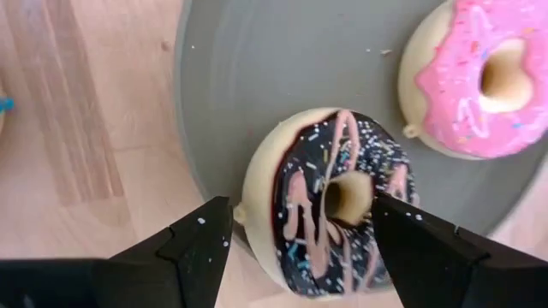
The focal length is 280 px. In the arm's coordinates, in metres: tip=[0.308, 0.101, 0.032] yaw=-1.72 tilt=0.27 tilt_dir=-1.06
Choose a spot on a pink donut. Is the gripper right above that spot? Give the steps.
Pink donut: pixel (479, 77)
Spot straight below the gripper: (302, 201)
Error right in the image ~ 0.085 m
Error up in the image ~ 0.050 m
Image right, in the arm's axes = (cos(yaw), sin(yaw)) = (cos(-1.72), sin(-1.72)) = (-0.149, -0.989)
Image up, in the arm's axes = (-sin(yaw), cos(yaw)) = (0.989, -0.149)
Move = error right * image right + error up * image up = 0.085 * (-0.149, -0.989) + 0.050 * (0.989, -0.149) = (0.037, -0.092) m
New position = tip + move = (0.308, 0.101) + (0.037, -0.092) = (0.345, 0.009) m
Distance to move = sqrt(0.037**2 + (-0.092)**2) = 0.099 m
Lined up (within 0.02 m)? 0.099 >= 0.02, so no
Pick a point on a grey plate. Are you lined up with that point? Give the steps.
Grey plate: pixel (282, 59)
Spot straight below the gripper: (302, 201)
Error right in the image ~ -0.001 m
Error up in the image ~ 0.058 m
Image right, in the arm's axes = (cos(yaw), sin(yaw)) = (cos(-1.72), sin(-1.72)) = (-0.149, -0.989)
Image up, in the arm's axes = (-sin(yaw), cos(yaw)) = (0.989, -0.149)
Move = error right * image right + error up * image up = -0.001 * (-0.149, -0.989) + 0.058 * (0.989, -0.149) = (0.058, -0.008) m
New position = tip + move = (0.308, 0.101) + (0.058, -0.008) = (0.366, 0.093) m
Distance to move = sqrt(0.058**2 + (-0.008)**2) = 0.059 m
Lined up (within 0.02 m)? 0.059 >= 0.02, so no
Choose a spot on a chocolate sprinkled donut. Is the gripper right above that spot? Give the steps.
Chocolate sprinkled donut: pixel (333, 201)
Spot straight below the gripper: (302, 201)
Error right in the image ~ 0.020 m
Error up in the image ~ -0.006 m
Image right, in the arm's axes = (cos(yaw), sin(yaw)) = (cos(-1.72), sin(-1.72)) = (-0.149, -0.989)
Image up, in the arm's axes = (-sin(yaw), cos(yaw)) = (0.989, -0.149)
Move = error right * image right + error up * image up = 0.020 * (-0.149, -0.989) + (-0.006) * (0.989, -0.149) = (-0.009, -0.019) m
New position = tip + move = (0.308, 0.101) + (-0.009, -0.019) = (0.299, 0.082) m
Distance to move = sqrt((-0.009)**2 + (-0.019)**2) = 0.021 m
Lined up (within 0.02 m)? 0.021 >= 0.02, so no
